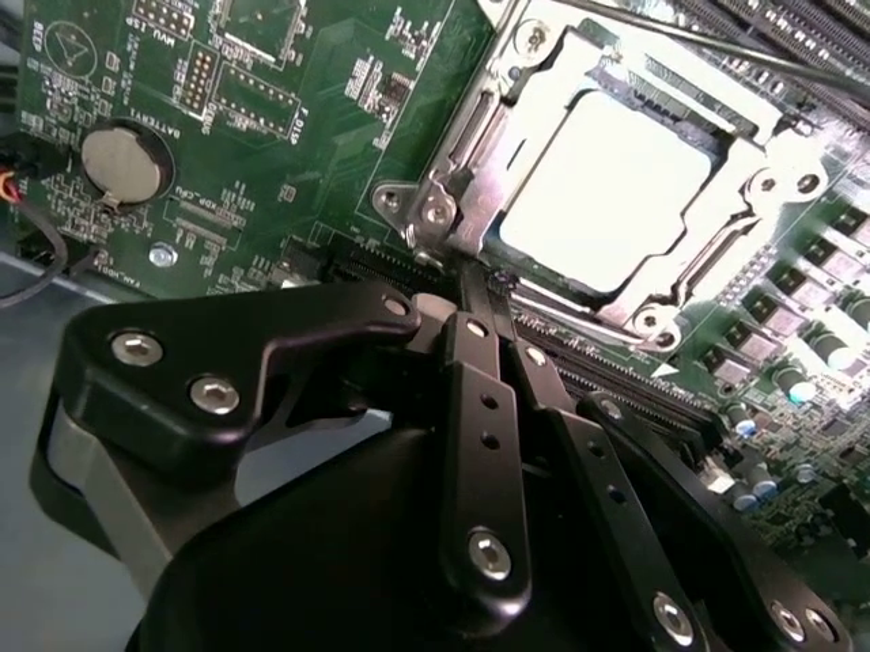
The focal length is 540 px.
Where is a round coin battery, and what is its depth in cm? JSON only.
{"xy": [123, 158], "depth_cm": 13.7}
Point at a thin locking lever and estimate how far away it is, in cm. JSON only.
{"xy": [707, 46], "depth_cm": 12.1}
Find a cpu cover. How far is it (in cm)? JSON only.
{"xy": [741, 204], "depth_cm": 14.1}
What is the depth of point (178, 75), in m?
0.132
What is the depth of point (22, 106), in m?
0.137
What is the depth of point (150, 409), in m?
0.065
